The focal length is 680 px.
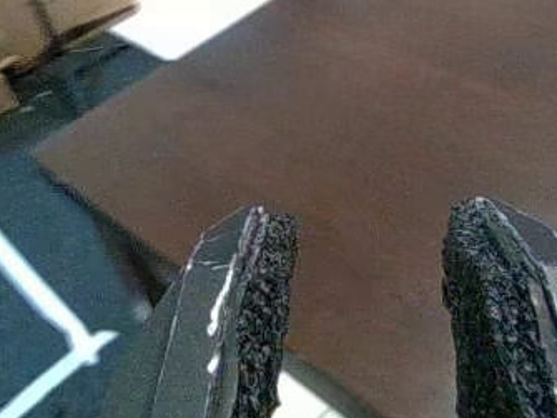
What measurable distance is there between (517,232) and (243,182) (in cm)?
25.7

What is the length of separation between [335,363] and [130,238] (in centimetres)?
12.6

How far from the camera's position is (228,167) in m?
0.35

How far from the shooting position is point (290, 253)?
0.340 feet

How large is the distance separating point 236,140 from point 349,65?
0.293 ft

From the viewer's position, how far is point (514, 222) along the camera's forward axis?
91 millimetres

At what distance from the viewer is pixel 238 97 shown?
0.40 metres

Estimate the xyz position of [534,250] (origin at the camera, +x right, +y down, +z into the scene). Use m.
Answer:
(0.032, 0.005, 0.084)

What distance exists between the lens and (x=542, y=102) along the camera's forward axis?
0.35m

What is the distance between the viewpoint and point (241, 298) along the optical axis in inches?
3.27

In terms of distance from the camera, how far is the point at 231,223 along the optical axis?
0.10 metres

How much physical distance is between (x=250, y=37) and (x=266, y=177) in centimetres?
14.1

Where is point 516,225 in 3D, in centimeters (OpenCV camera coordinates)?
(3.2, 0.2, 9.1)

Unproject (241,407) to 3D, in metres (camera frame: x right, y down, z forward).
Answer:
(-0.004, 0.021, 0.073)

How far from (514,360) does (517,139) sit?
0.28 metres

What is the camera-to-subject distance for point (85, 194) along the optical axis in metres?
0.35

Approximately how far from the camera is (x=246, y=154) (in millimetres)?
357
